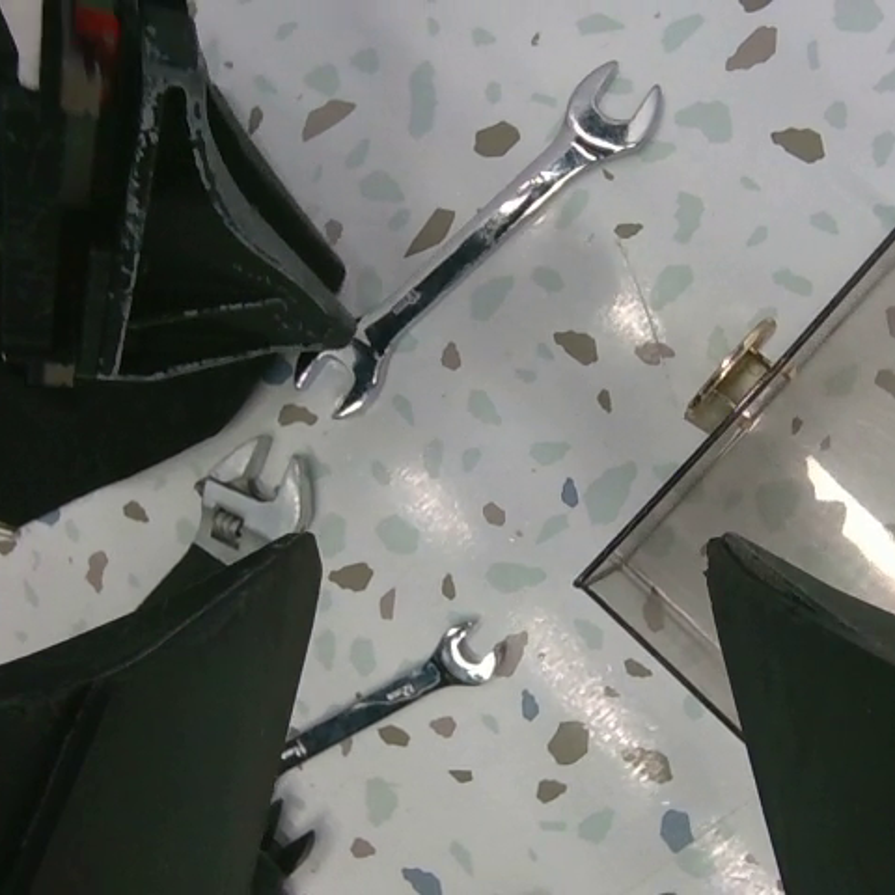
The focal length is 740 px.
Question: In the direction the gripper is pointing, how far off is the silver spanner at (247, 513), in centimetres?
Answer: The gripper's remaining advance to be level with the silver spanner at (247, 513) is 10.2 centimetres.

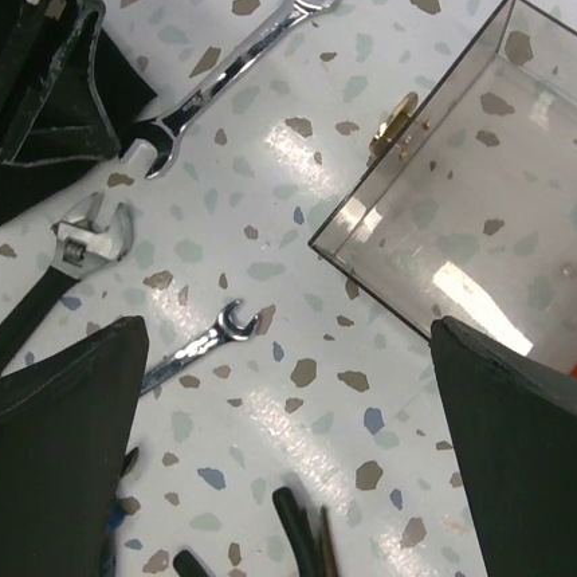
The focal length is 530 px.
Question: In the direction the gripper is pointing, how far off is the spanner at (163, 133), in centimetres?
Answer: The gripper's remaining advance to be level with the spanner at (163, 133) is 20.7 centimetres.

